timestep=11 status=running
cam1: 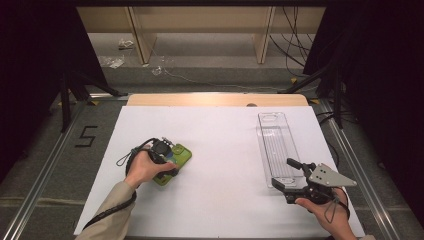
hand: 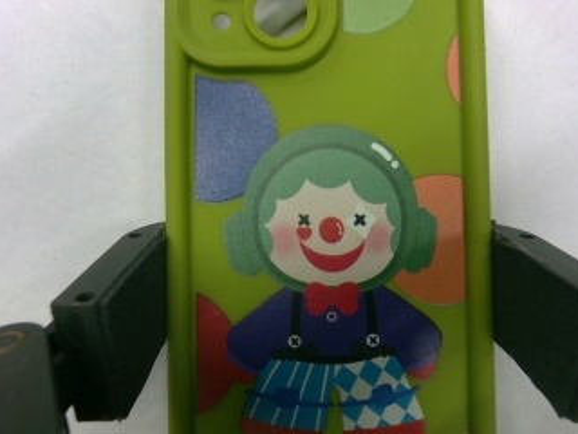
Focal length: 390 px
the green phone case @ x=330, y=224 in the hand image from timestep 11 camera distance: 0.083 m
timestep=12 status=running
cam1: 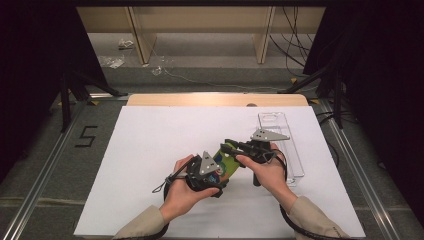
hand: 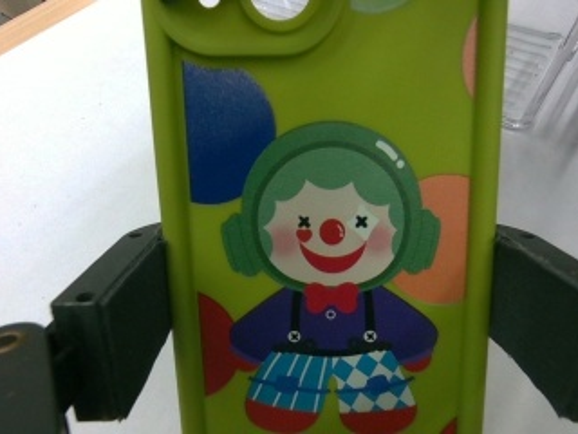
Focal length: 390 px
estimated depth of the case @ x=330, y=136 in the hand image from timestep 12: 0.079 m
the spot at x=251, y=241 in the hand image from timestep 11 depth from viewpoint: 0.084 m
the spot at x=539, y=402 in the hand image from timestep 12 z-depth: 0.146 m
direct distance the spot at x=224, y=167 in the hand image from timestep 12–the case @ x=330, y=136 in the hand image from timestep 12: 0.022 m
